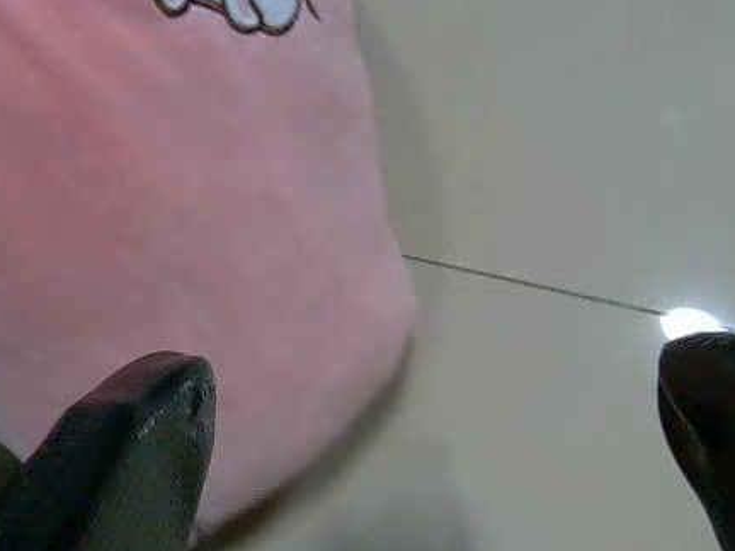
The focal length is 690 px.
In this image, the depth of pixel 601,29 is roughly 81.0 cm.
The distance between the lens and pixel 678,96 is 76.4 cm.
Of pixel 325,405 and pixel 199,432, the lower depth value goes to pixel 199,432.
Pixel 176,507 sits 8.6 cm from the camera.
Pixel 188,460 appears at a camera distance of 9.0 cm.
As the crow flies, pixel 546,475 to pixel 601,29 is 53.7 cm.
